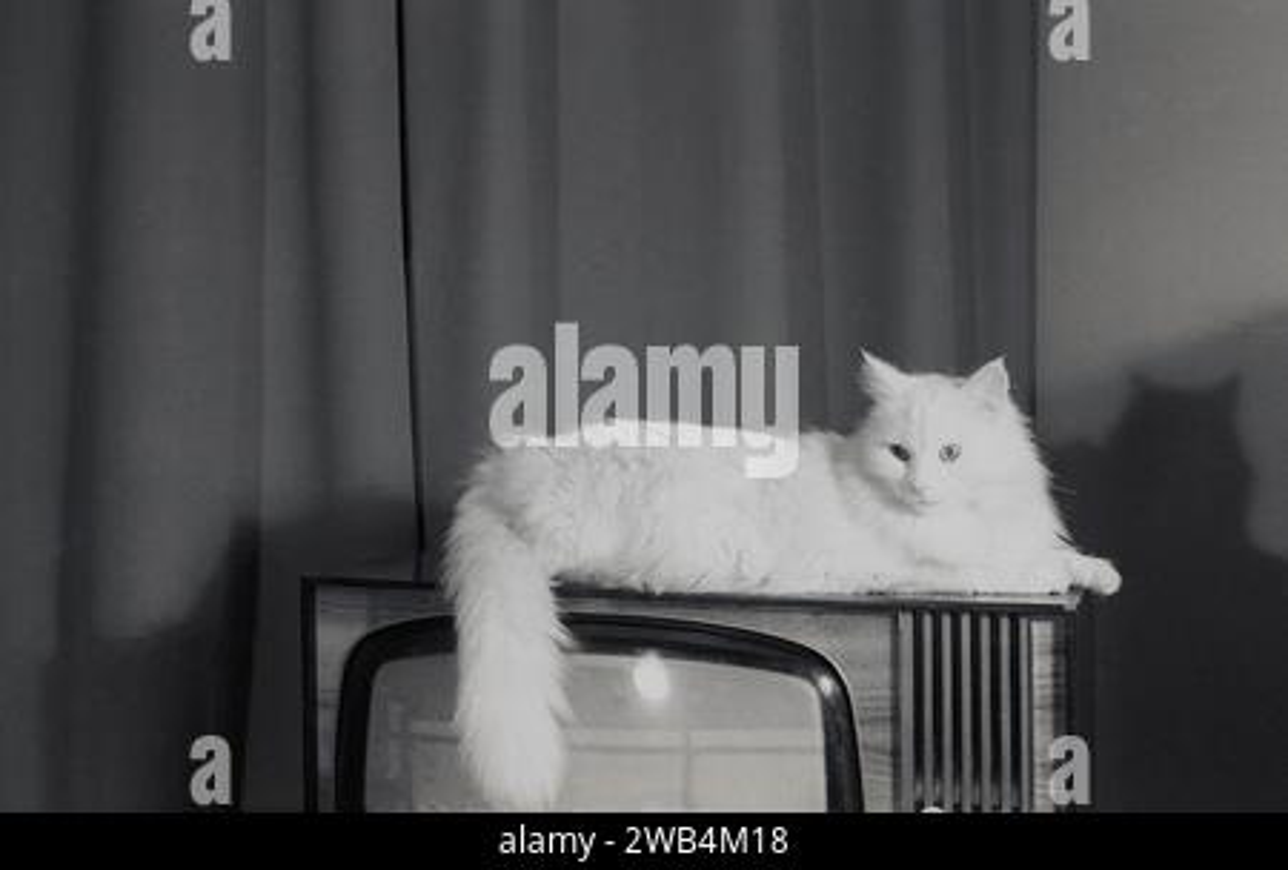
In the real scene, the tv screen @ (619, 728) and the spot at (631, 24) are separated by 3 ft, point to point.
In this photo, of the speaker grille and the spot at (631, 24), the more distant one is the spot at (631, 24).
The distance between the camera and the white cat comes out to 7 ft.
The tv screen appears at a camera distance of 6 ft.
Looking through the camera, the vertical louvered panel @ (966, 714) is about 6 ft away.
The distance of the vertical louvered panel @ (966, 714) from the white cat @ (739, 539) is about 1 ft.
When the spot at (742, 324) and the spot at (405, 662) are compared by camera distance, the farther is the spot at (742, 324).
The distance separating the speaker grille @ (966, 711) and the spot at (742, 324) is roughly 2 ft.
